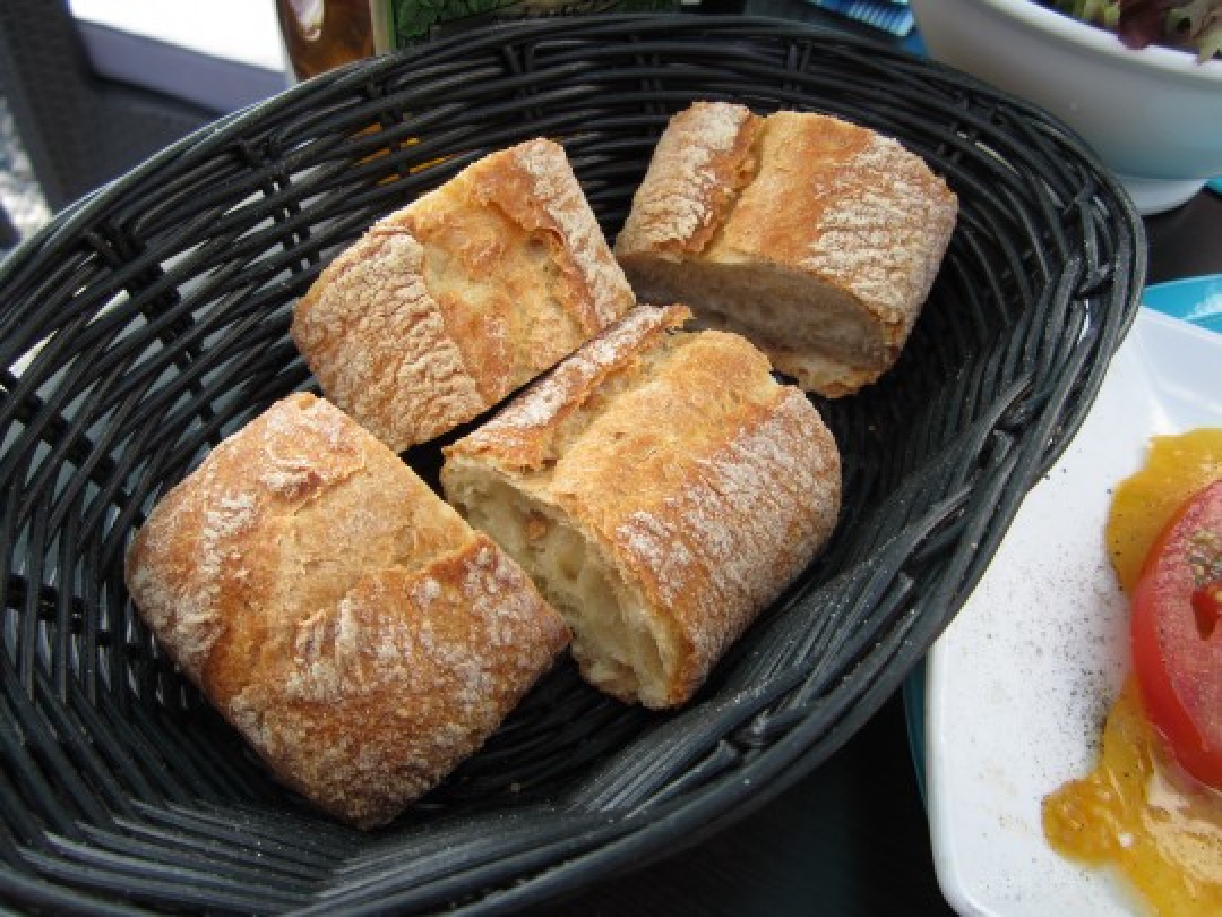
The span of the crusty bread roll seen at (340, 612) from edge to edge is 2.8 in.
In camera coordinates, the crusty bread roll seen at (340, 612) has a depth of 11.3 in.
